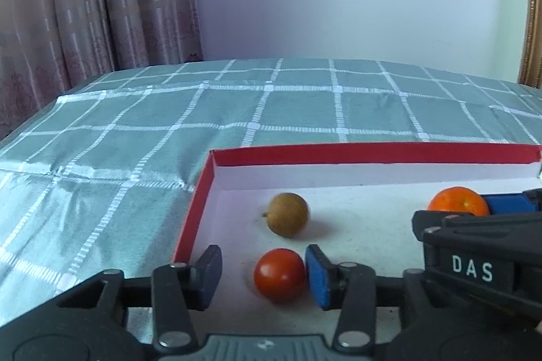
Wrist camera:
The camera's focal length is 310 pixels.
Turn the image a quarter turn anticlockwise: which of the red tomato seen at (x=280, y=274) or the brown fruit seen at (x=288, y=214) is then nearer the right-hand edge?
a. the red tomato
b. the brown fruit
a.
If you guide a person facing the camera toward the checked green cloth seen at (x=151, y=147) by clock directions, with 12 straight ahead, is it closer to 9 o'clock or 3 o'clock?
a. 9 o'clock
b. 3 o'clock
b.
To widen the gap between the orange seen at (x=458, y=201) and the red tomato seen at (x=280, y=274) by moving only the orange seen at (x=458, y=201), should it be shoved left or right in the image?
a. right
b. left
a.
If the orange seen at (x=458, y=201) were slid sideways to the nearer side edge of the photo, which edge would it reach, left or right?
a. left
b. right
b.
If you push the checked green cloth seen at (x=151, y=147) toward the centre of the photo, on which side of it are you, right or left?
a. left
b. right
a.
